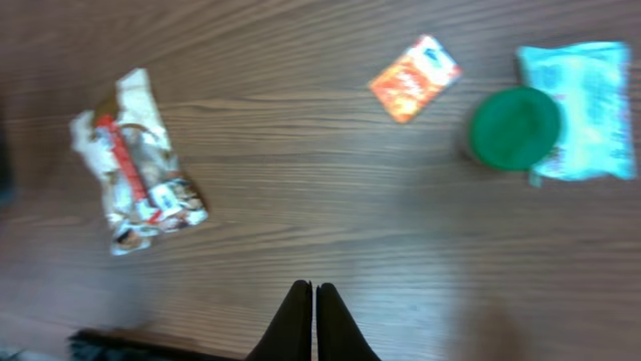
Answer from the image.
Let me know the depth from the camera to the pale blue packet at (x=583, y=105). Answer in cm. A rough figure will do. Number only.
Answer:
28
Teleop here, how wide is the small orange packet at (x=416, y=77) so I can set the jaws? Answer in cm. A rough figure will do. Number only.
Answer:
5
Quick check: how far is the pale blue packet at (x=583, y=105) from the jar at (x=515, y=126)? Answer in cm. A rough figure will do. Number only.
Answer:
9
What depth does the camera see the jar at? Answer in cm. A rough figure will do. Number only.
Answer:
25
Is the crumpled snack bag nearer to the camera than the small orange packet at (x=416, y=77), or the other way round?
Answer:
small orange packet
